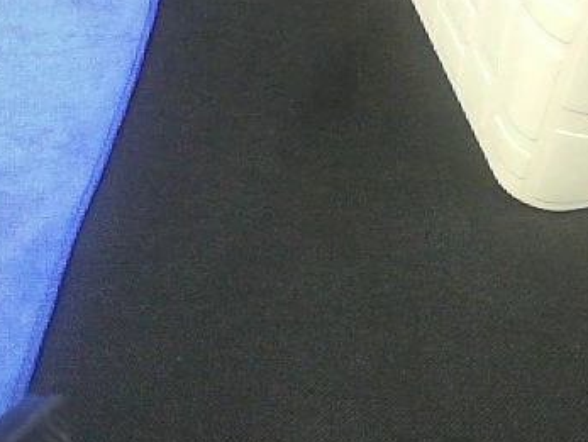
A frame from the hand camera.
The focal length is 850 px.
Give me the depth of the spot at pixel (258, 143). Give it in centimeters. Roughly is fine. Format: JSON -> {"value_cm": 50}
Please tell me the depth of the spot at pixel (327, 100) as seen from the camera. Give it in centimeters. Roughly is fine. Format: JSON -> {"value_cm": 52}
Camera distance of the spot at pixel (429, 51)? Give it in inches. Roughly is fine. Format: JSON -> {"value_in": 22}
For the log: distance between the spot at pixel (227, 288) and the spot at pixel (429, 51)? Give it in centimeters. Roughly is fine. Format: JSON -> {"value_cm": 23}
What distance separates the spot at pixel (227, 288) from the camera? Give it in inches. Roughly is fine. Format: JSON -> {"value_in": 17}
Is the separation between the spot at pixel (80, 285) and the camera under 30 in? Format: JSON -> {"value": true}
